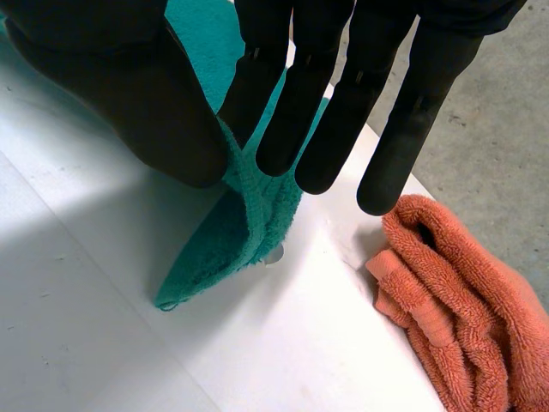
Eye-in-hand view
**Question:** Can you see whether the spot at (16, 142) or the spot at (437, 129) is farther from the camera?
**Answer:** the spot at (437, 129)

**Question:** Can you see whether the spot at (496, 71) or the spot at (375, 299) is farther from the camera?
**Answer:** the spot at (496, 71)

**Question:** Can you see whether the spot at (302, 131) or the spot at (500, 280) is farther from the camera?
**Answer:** the spot at (500, 280)

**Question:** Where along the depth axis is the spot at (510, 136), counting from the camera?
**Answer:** roughly 52.7 centimetres

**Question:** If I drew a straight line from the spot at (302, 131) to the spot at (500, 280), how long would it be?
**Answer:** roughly 17.4 centimetres

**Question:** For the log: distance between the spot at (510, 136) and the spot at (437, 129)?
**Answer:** roughly 10.6 centimetres

